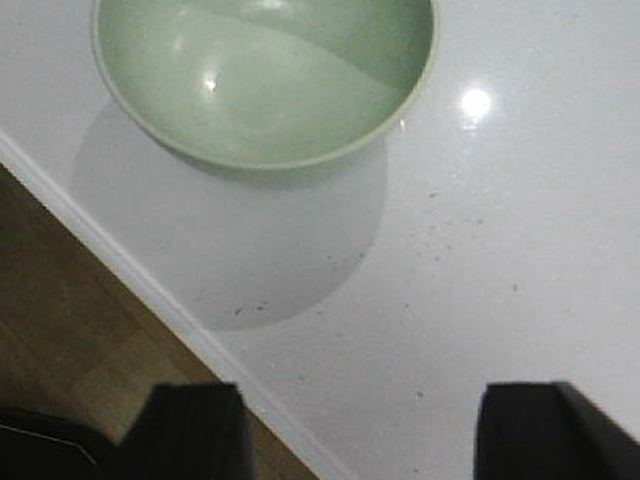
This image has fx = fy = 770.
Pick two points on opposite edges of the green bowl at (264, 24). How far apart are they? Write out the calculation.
Real span: about 13.0 cm
Edge pixels: (93, 26), (434, 26)
Span in pixels = 434 - 93 = 341 px
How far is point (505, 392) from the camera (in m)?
0.11
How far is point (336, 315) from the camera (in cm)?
32.4
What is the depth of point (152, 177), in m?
0.34
